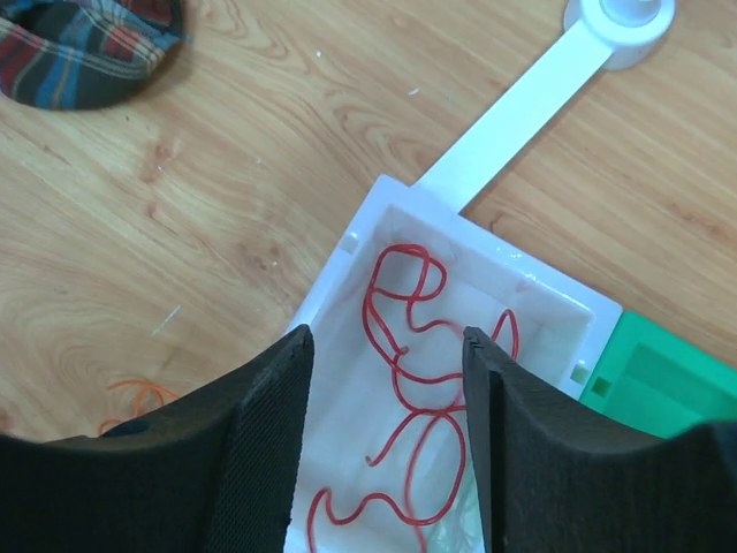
| gripper advance needed to reach the plaid shirt at <66, 54> | 20 cm |
| the plaid shirt at <66, 54> left/right of gripper | Left |
